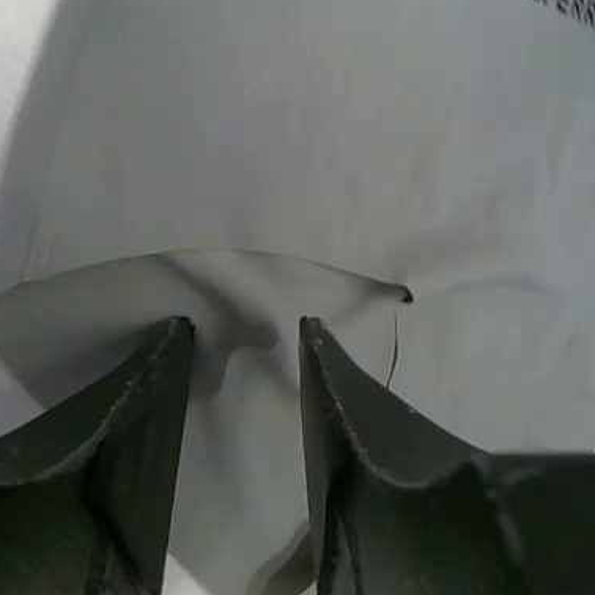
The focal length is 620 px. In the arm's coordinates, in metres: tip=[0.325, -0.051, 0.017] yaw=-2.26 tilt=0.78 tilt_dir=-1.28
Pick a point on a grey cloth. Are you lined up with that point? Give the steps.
Grey cloth: at (348, 74)
Where the gripper would land if lowered vertically: (229, 314)
Gap right in the picture ~ 0.036 m
Gap up in the picture ~ 0.060 m
Picture right, in the arm's axes = (cos(yaw), sin(yaw)) = (cos(-2.26), sin(-2.26)) = (-0.636, -0.772)
Picture up, in the arm's axes = (-sin(yaw), cos(yaw)) = (0.772, -0.636)
Move = gap right * picture right + gap up * picture up = 0.036 * (-0.636, -0.772) + 0.060 * (0.772, -0.636) = (0.023, -0.066) m
New position = tip + move = (0.325, -0.051) + (0.023, -0.066) = (0.348, -0.117) m
Distance to move = sqrt(0.023**2 + (-0.066)**2) = 0.070 m
Lined up (within 0.02 m)? 0.070 >= 0.02, so no
